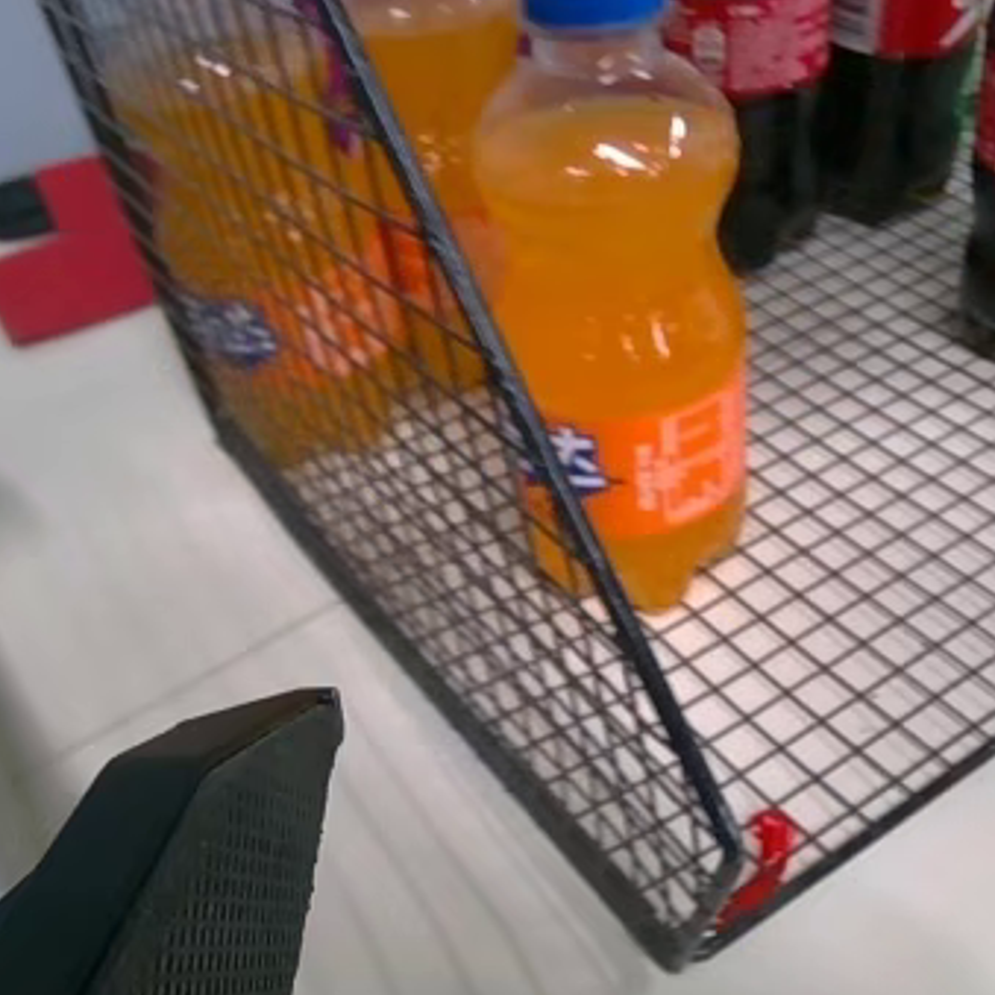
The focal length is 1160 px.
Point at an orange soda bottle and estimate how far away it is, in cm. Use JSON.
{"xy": [606, 151], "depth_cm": 23.4}
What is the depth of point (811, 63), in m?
0.380
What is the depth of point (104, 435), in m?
0.397
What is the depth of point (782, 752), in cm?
27.3
